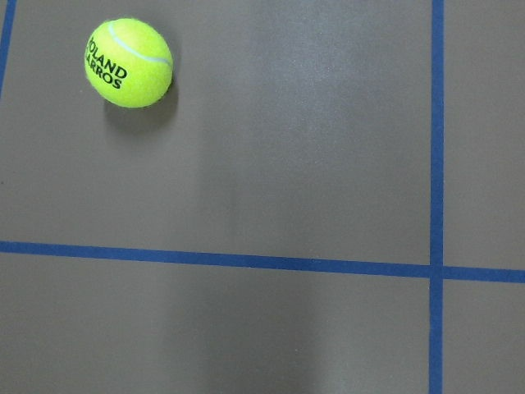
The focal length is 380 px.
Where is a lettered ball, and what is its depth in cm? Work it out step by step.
Position in the image: (128, 63)
Edge pixels: (84, 63), (173, 63)
Span in pixels = 173 - 84 = 89 px
Actual span: about 6.8 cm
Depth = focal length * actual span / span in pixels = 380 * 6.8 / 89 = 29.0 cm
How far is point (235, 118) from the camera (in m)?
0.335
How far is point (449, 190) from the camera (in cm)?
30.9
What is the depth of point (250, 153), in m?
0.330
